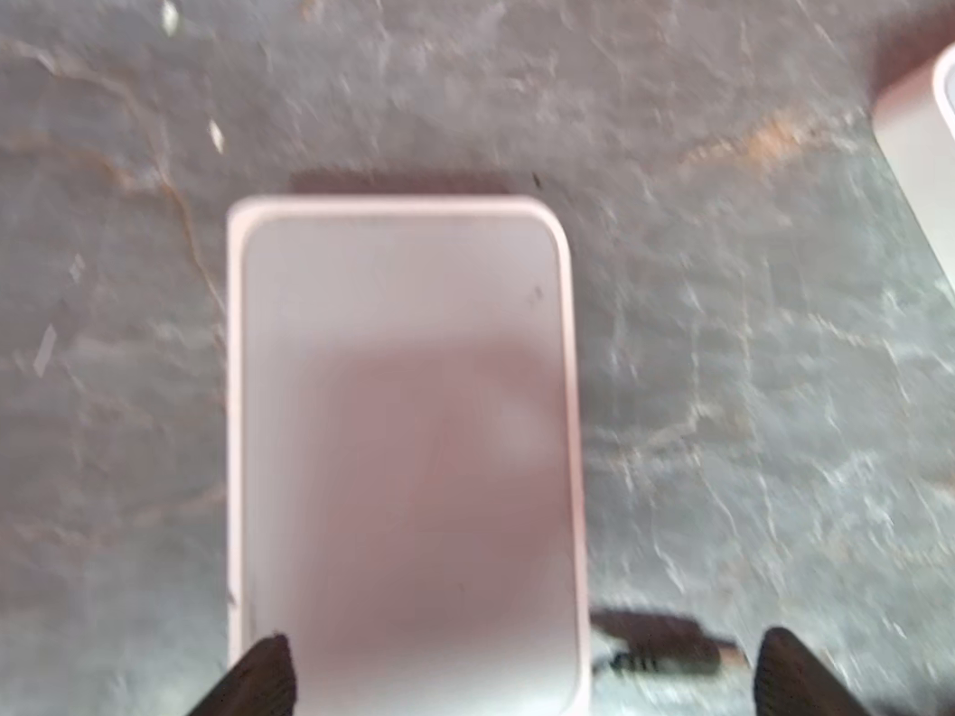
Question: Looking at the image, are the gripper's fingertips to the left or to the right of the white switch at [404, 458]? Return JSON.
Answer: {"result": "right"}

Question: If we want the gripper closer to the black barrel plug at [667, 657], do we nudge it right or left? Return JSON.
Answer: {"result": "right"}

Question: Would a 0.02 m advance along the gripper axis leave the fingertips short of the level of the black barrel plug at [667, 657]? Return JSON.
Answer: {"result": true}

